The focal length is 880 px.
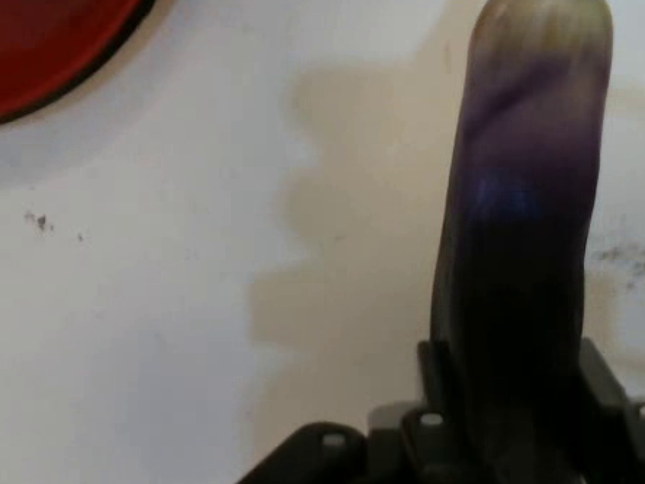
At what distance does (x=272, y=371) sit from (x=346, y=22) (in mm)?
151

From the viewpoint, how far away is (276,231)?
36.4cm

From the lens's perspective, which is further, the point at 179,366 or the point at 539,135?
the point at 179,366

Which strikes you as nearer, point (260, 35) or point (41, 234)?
point (260, 35)

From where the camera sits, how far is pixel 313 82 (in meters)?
0.344

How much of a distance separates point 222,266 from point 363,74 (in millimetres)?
101

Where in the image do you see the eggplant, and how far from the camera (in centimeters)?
(523, 221), 16.0 centimeters

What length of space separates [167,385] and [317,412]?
0.068 m

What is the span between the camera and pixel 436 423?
13.6 cm

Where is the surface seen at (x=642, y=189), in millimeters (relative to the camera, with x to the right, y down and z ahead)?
(121, -20, 330)

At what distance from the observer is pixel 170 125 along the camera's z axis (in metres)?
0.360

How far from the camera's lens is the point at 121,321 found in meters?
0.391

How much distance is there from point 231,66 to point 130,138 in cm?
5.4

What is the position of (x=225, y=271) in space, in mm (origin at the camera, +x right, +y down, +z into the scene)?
(-41, 12, 374)

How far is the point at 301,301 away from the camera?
1.218 feet

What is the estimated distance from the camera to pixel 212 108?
355 millimetres

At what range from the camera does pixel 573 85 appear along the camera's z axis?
15.5cm

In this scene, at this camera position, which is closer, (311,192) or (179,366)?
(311,192)
